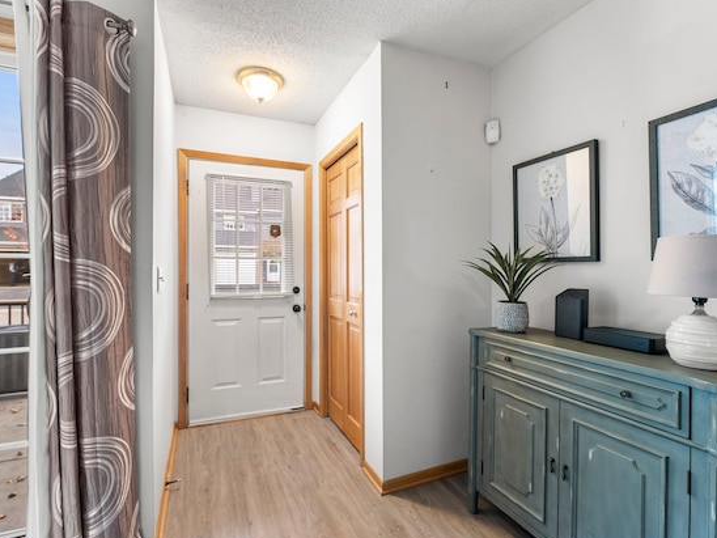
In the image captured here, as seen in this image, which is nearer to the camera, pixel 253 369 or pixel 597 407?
pixel 597 407

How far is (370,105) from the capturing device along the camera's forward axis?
2144mm

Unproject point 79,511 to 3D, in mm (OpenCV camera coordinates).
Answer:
(-969, 838, 1203)

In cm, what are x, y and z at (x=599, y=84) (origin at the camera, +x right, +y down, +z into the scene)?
(115, -88, 176)

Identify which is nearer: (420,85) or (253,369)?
(420,85)

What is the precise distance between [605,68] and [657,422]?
1554 millimetres

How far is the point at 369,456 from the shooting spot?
85.1 inches

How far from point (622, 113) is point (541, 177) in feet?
1.45

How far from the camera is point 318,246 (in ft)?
9.92

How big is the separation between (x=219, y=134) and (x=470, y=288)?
88.2 inches

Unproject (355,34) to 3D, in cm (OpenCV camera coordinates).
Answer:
(-2, -128, 196)

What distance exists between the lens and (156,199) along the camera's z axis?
166 centimetres

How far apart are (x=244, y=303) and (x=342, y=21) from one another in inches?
81.6

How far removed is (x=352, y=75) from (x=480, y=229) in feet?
4.33

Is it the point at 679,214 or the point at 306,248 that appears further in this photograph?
the point at 306,248

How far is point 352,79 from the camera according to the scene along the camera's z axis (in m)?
2.41

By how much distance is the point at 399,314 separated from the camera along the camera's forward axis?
2.06m

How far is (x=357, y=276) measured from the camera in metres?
2.42

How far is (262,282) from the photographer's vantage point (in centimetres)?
296

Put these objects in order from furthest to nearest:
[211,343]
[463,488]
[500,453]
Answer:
[211,343], [463,488], [500,453]

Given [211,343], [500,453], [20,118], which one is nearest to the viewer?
[20,118]

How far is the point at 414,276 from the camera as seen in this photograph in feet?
6.88

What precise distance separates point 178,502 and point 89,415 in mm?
962
